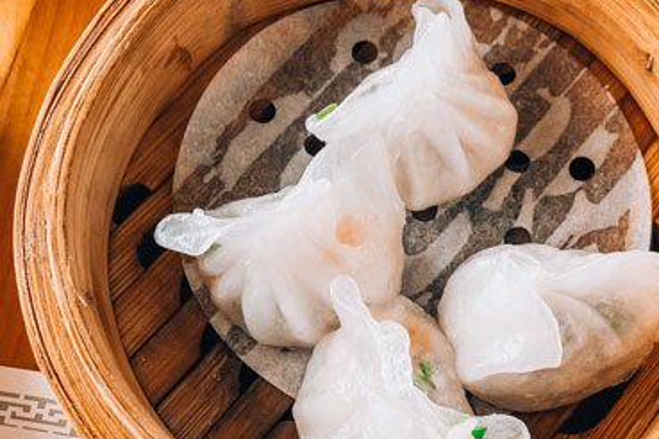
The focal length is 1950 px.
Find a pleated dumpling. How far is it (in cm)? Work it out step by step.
Pixel: (299, 245)
Edge pixels: (208, 286), (399, 200)
Size in pixels = √((399 - 208)² + (286 - 200)²) = 209 px
Real size ≈ 5.1 cm
Distance from the camera = focal length × real size / size in pixels = 1950 × 5.1 / 209 = 47.6 cm
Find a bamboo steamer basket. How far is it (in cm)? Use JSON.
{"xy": [150, 304], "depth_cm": 47.8}
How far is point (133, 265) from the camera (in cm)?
48.0
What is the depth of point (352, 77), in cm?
50.0
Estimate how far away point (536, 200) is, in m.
0.49
